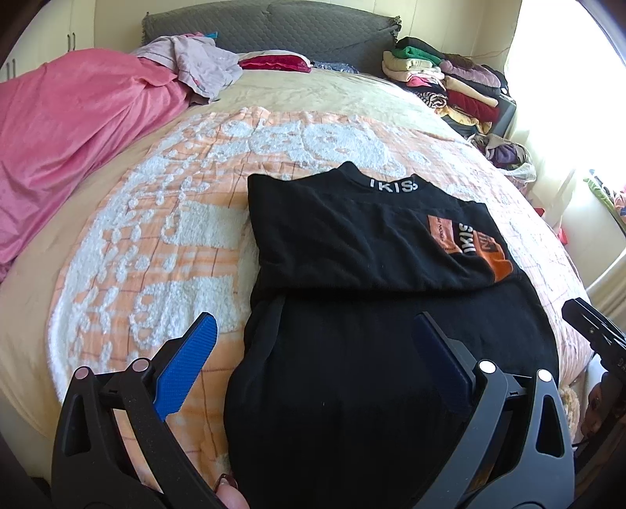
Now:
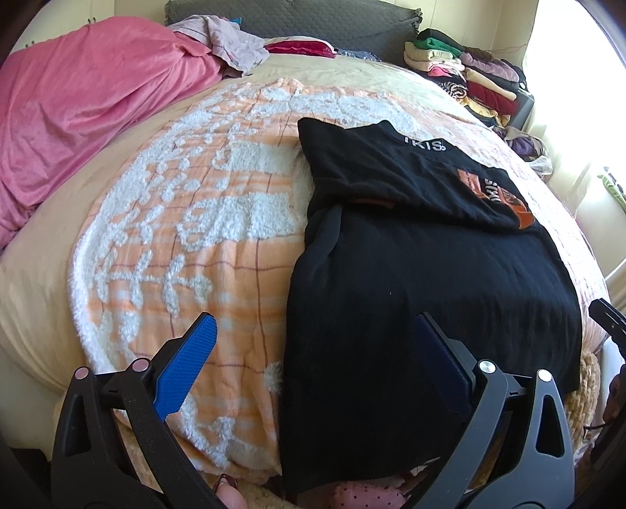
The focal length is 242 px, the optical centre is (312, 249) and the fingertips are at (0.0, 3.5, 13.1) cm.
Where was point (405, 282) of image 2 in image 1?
[344, 388]
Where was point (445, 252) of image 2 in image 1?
[397, 341]
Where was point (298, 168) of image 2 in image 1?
[246, 237]
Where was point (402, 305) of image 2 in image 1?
[336, 416]
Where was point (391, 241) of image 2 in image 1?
[336, 334]
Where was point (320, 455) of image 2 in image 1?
out of view
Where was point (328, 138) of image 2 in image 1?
[278, 202]
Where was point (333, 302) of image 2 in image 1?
[265, 416]
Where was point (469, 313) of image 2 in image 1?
[415, 411]
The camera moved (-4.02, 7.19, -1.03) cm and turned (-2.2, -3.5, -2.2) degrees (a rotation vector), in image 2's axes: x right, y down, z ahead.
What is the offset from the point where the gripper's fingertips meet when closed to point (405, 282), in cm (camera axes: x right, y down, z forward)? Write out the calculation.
In image 1: (344, 388)
Lens distortion: too large to triangulate
Depth by eye ≈ 16.5 cm
Right of the camera ≈ 6.7 cm
Down from the camera ≈ 2.4 cm
From the fingertips = (right, down, depth) - fingertips = (6.7, 2.4, 16.5) - (0.0, 3.5, 13.1) = (6.7, -1.1, 3.4) cm
Between the fingers? no
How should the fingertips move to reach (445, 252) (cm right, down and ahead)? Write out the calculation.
In image 1: (397, 341)
Lens distortion: too large to triangulate
Depth by eye ≈ 19.8 cm
Right of the camera ≈ 12.2 cm
Down from the camera ≈ 0.3 cm
From the fingertips = (right, down, depth) - fingertips = (12.2, 0.3, 19.8) - (0.0, 3.5, 13.1) = (12.2, -3.2, 6.7) cm
Between the fingers? no
